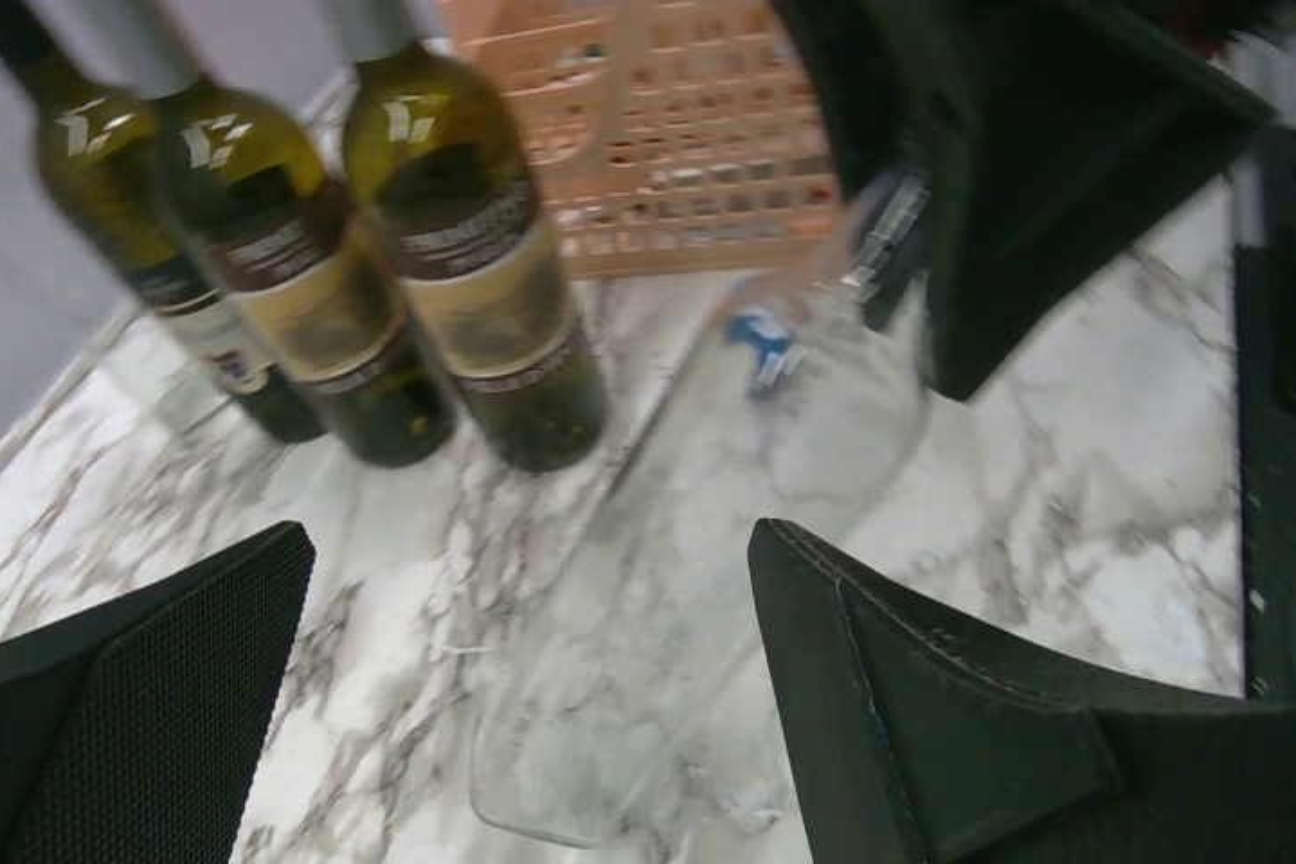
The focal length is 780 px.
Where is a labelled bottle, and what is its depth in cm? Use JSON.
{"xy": [258, 215], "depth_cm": 31.8}
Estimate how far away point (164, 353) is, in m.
0.513
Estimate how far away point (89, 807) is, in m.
0.080
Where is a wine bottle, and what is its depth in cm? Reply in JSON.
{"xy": [432, 157], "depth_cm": 27.8}
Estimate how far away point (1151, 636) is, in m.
0.303
